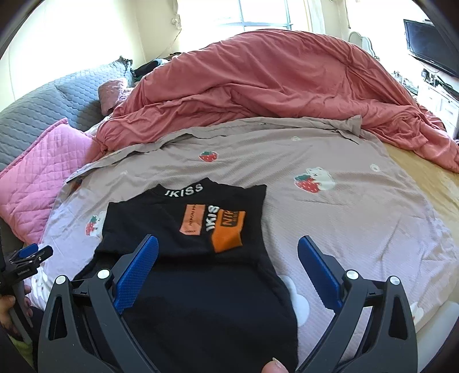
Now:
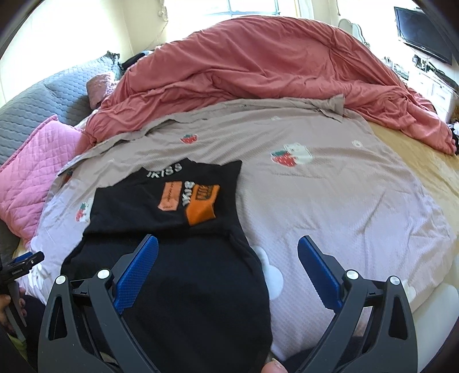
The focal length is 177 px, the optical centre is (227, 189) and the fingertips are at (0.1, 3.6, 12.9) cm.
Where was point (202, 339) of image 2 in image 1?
[229, 365]
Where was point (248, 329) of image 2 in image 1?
[277, 355]
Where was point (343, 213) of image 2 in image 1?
[364, 241]
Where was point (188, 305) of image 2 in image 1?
[216, 334]
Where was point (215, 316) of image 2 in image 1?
[244, 344]
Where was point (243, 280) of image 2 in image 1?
[273, 310]
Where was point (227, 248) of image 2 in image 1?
[254, 277]
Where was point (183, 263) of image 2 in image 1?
[209, 292]
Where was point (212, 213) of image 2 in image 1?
[239, 240]
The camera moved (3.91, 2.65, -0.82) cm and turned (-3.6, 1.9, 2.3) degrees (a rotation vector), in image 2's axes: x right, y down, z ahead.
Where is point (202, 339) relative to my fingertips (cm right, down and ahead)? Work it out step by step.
Match in image 1: (229, 365)
Lens distortion: too large to triangulate
Estimated depth ~ 16.2 cm
Right of the camera ~ -3.2 cm
Down from the camera ~ 19.2 cm
Offset = (right, down, depth) - fingertips = (-3.2, 19.2, 16.2) - (0.1, 3.6, 12.9) = (-3.3, 15.6, 3.3) cm
Between the fingers? no
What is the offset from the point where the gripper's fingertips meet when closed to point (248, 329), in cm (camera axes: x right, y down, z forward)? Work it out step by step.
Match in image 1: (277, 355)
Lens distortion: too large to triangulate
Estimated depth ~ 15.9 cm
Right of the camera ~ 2.5 cm
Down from the camera ~ 16.6 cm
Offset = (right, down, depth) - fingertips = (2.5, 16.6, 15.9) - (0.1, 3.6, 12.9) = (2.4, 13.0, 3.0) cm
Between the fingers? no
